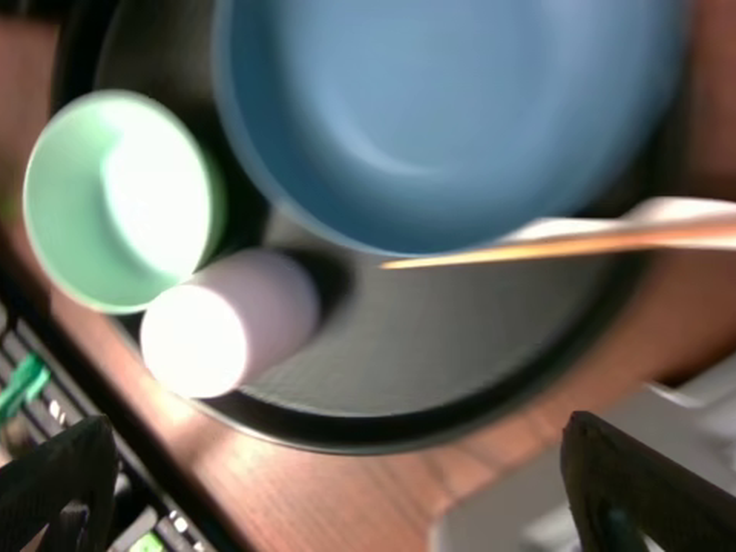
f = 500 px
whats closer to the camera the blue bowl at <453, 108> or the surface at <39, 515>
The surface at <39, 515>
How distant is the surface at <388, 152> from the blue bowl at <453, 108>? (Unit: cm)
4.2 cm
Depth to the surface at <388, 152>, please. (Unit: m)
0.283 m
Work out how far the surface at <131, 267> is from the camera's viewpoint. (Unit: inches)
12.5 in
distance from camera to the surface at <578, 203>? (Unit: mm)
265 mm
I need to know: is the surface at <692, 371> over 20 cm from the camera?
Yes
